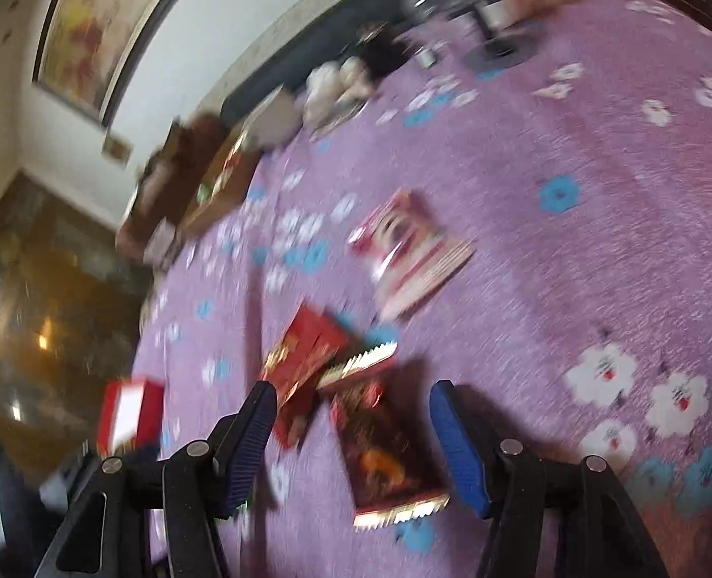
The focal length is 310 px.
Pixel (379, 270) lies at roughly 6 inches from the camera.
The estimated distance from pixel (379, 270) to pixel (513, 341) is 3 inches.
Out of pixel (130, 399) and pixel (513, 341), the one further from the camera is pixel (130, 399).
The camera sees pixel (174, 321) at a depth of 15 inches.
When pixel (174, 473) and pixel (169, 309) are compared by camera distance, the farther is pixel (169, 309).
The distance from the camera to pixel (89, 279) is 93 inches.
